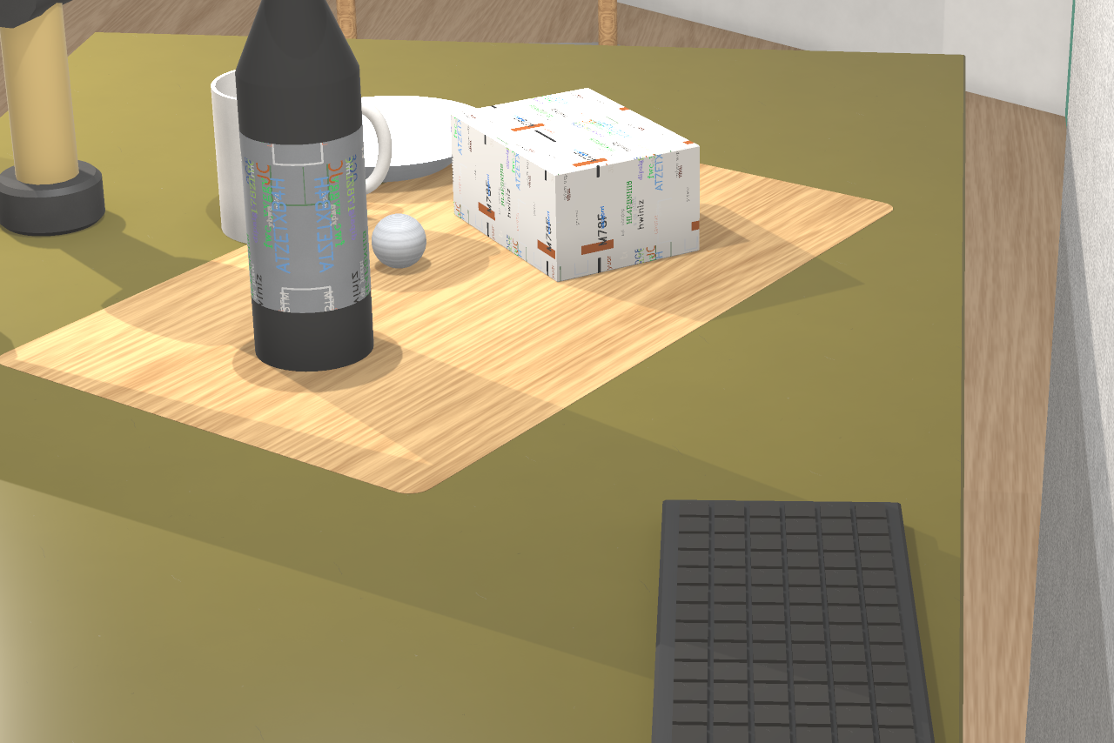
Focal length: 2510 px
Q: What is the depth value of the box at [575, 183]?
A: About 1.69 metres
Q: How much distance separates the camera from the surface at [134, 203]?
A: About 1.87 metres
Q: Looking at this photo, is the surface at [243, 536] or the surface at [0, 18] farther from where the picture was taken?
A: The surface at [0, 18]
